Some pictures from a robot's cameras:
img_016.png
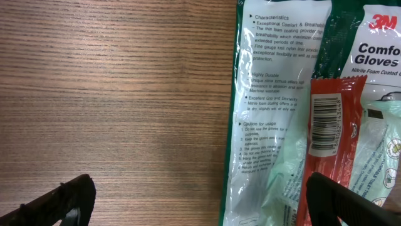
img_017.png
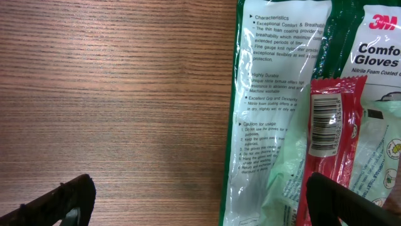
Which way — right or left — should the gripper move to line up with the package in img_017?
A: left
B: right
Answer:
B
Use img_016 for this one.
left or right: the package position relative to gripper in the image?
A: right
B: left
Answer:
A
